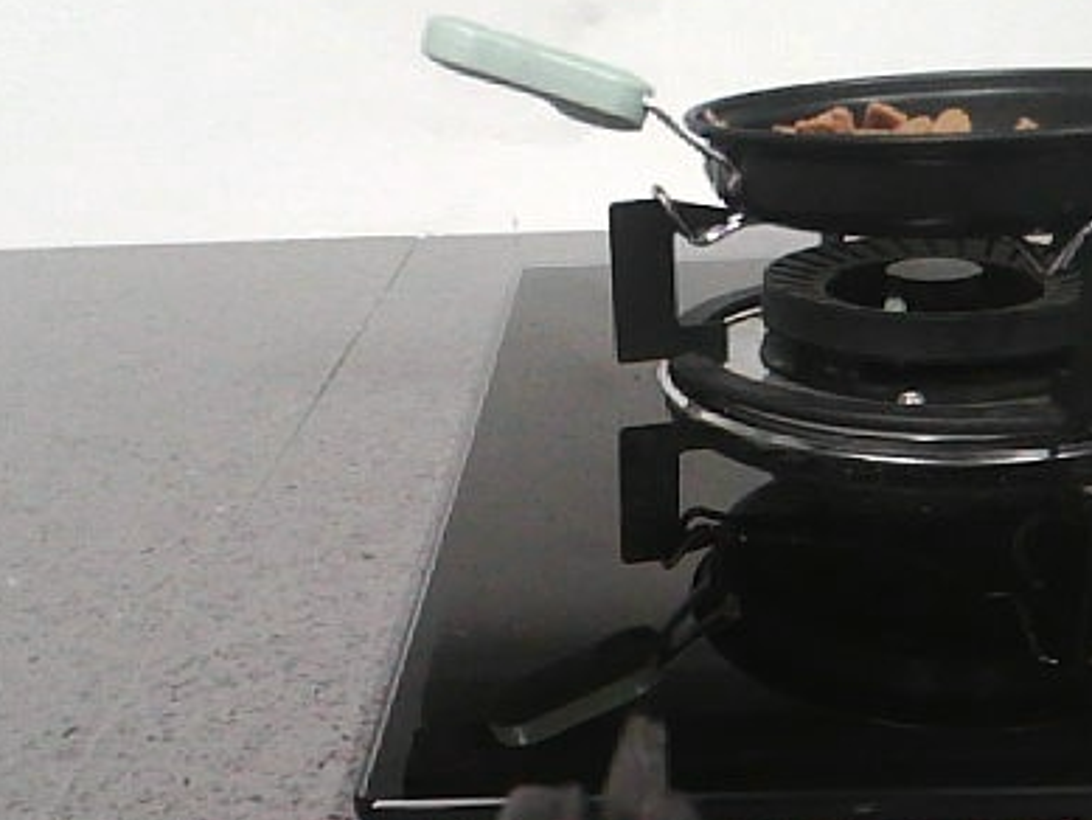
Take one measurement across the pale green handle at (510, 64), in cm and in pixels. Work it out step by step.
Real size ~ 6.3 cm
Opposite edges: (425, 36), (647, 109)
Size in the image = sqrt((647 - 425)**2 + (109 - 36)**2) = 234 px
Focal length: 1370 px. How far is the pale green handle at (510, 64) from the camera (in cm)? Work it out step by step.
Distance = focal length * real size / size in the image = 1370 * 6.3 / 234 = 36.9 cm
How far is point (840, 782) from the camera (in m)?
0.25
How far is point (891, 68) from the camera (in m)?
0.67
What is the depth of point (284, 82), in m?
0.68
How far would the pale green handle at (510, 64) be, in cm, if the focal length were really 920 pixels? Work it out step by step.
Distance = focal length * real size / size in the image = 920 * 6.3 / 234 = 24.8 cm
